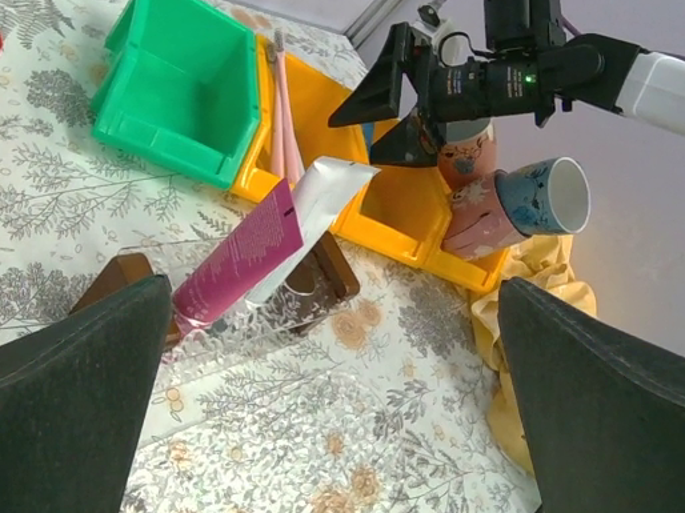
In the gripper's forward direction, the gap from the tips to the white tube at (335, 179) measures 5.9 inches.
